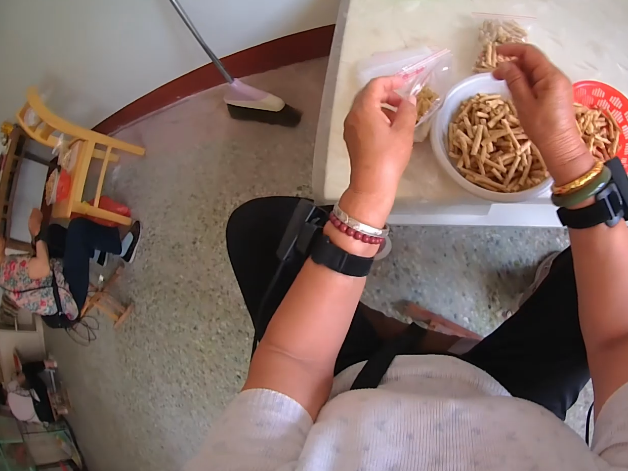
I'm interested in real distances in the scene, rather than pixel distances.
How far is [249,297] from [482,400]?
14.55 inches

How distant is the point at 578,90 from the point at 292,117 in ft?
3.036

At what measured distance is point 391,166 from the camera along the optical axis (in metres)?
0.276

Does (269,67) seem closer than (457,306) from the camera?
No

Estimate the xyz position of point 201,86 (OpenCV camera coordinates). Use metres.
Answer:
(-0.606, -0.722, 1.377)

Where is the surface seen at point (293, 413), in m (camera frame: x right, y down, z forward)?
(-0.026, 0.152, 0.238)

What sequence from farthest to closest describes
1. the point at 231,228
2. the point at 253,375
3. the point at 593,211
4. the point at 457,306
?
the point at 457,306 → the point at 231,228 → the point at 253,375 → the point at 593,211

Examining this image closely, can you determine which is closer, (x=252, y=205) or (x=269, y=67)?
(x=252, y=205)

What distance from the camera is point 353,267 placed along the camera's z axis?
0.303m

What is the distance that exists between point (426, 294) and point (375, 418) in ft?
2.216

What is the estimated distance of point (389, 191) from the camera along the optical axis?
0.934 ft

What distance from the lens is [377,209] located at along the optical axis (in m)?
0.287

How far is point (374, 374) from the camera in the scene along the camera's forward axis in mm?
348

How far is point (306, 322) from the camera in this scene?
302mm

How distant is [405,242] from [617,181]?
69.0 centimetres

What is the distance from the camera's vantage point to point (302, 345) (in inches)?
11.89

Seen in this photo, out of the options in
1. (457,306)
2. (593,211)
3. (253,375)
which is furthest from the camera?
(457,306)

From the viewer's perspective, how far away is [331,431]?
0.705ft

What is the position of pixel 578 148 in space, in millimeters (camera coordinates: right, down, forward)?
(238, -83, 201)

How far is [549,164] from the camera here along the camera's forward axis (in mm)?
221

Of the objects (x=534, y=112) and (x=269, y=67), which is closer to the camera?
(x=534, y=112)

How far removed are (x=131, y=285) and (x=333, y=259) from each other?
1.621 meters

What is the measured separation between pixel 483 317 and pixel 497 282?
0.108 metres
